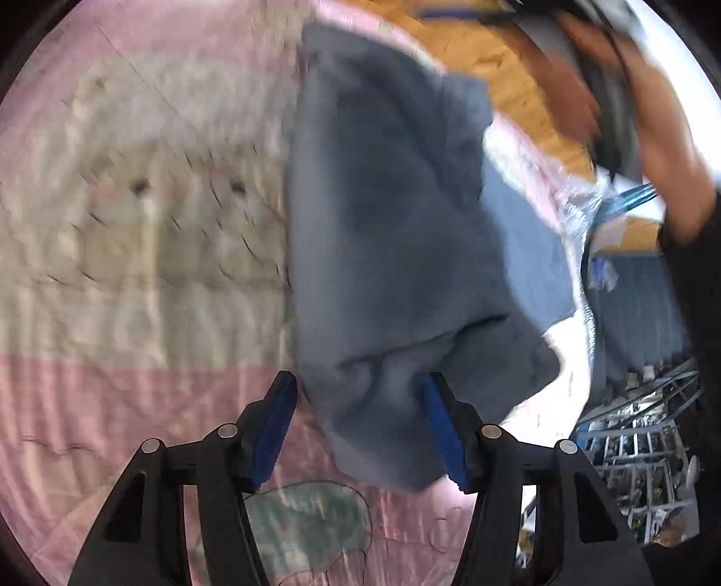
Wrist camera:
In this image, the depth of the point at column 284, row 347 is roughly 15.5 centimetres.
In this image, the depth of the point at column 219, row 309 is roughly 13.7 centimetres.
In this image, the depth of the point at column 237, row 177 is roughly 15.3 centimetres.
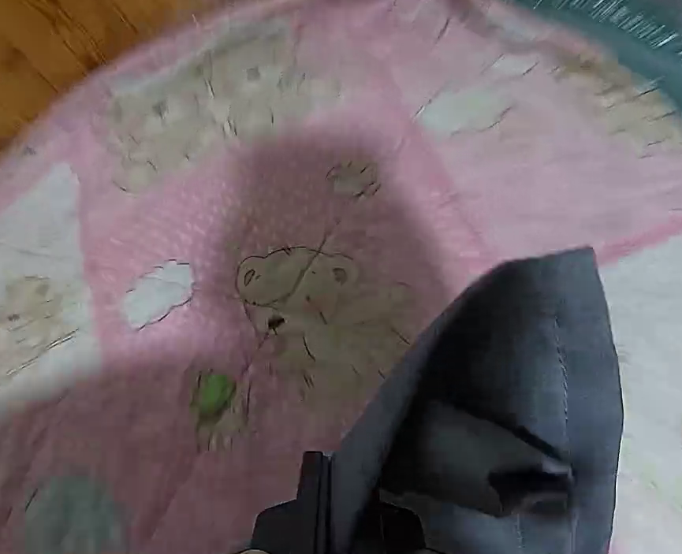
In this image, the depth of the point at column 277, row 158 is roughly 31.4 centimetres.
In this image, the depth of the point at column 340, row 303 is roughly 26.7 centimetres.
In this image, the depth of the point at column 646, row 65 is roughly 29.6 centimetres.
